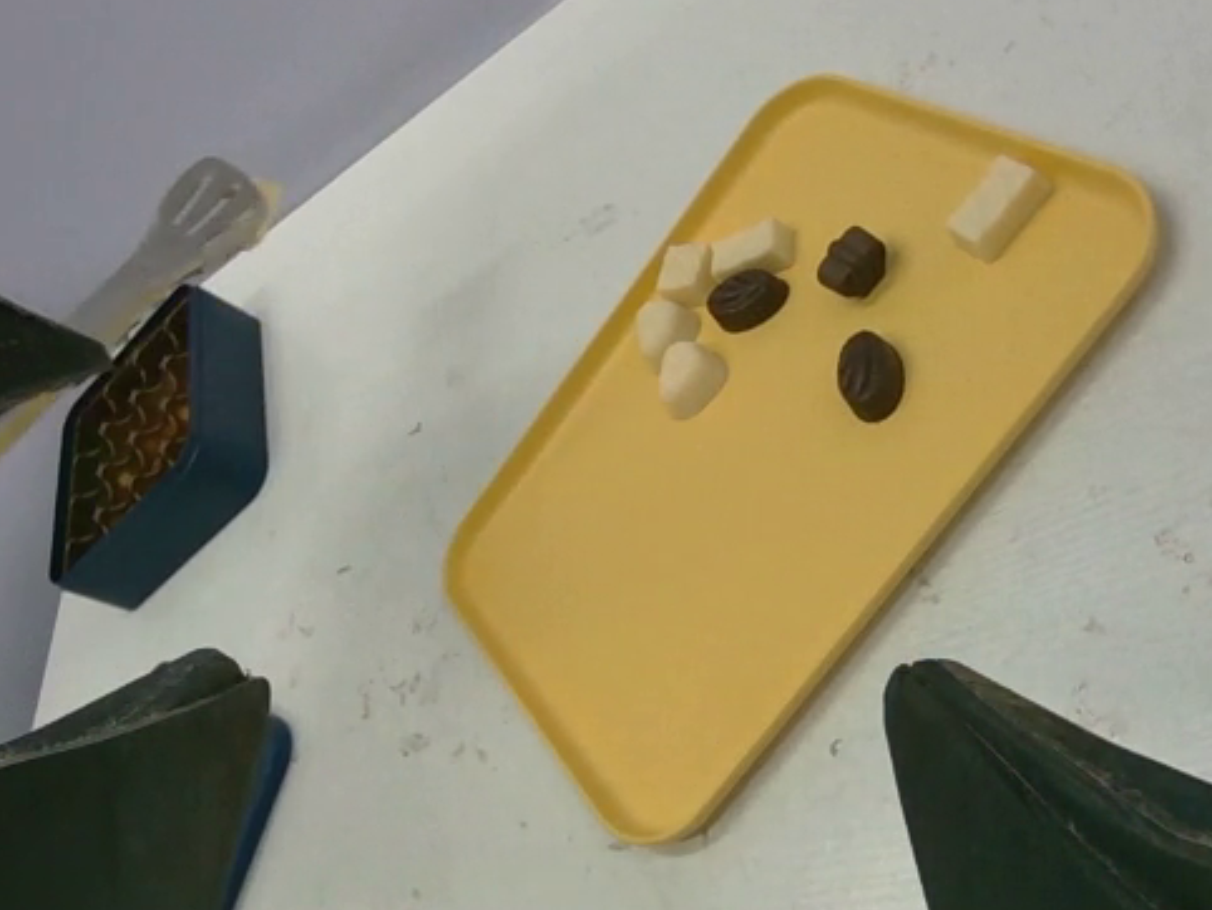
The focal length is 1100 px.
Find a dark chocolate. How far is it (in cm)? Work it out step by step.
Position in the image: (868, 365)
Edges: (871, 333), (871, 421)
Size in pixels = 421 - 333 = 88 px
Physical size ≈ 3.4 cm
Distance = focal length * physical size / size in pixels = 1100 * 3.4 / 88 = 42.5 cm
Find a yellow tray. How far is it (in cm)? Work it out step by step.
Position in the image: (682, 554)
Edges: (535, 717), (1002, 131)
Size in pixels = sqrt((1002 - 535)^2 + (717 - 131)^2) = 749 px
Physical size ≈ 30.8 cm
Distance = focal length * physical size / size in pixels = 1100 * 30.8 / 749 = 45.2 cm
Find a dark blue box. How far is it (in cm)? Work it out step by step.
Position in the image: (164, 461)
Edges: (50, 576), (260, 342)
Size in pixels = sqrt((260 - 50)^2 + (576 - 342)^2) = 314 px
Physical size ≈ 22.6 cm
Distance = focal length * physical size / size in pixels = 1100 * 22.6 / 314 = 79.2 cm
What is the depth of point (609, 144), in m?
0.610
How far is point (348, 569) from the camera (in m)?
0.638
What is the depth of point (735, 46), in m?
0.567
